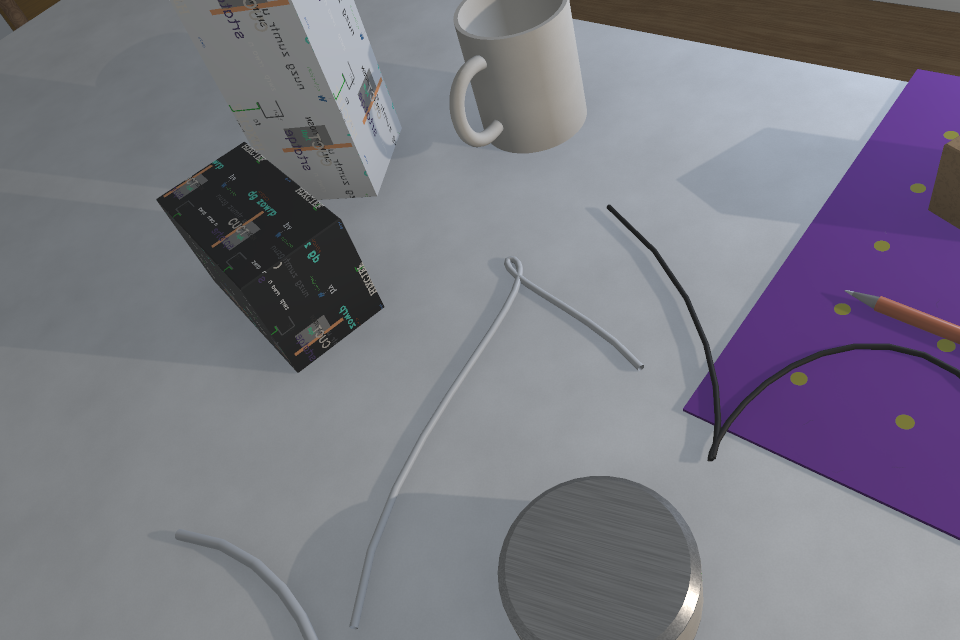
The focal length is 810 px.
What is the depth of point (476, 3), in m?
0.554
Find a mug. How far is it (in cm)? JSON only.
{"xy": [518, 74], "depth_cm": 52.4}
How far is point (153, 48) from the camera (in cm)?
82.0
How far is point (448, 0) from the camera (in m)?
0.740
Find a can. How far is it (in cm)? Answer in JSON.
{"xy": [601, 565], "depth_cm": 33.5}
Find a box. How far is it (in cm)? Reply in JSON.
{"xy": [274, 253], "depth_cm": 44.5}
